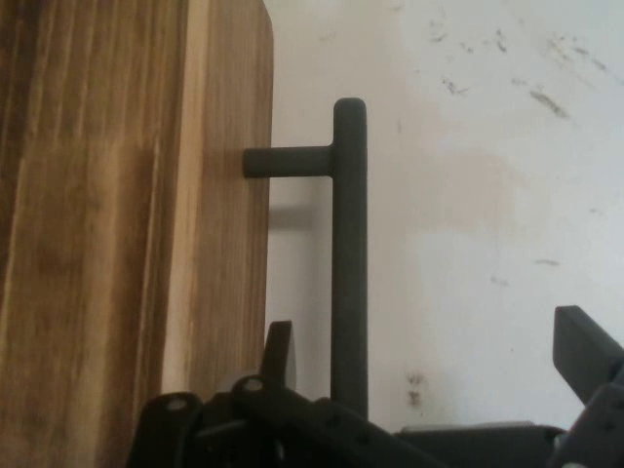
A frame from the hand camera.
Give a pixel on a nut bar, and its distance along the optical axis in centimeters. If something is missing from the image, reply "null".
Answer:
null
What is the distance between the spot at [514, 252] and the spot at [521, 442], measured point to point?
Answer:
About 20.2 centimeters
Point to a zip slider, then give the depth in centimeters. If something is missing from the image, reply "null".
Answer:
null
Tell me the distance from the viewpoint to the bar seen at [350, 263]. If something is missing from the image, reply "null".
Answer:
About 23.5 centimeters
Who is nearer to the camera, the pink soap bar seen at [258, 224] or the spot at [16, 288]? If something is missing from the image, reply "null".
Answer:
null
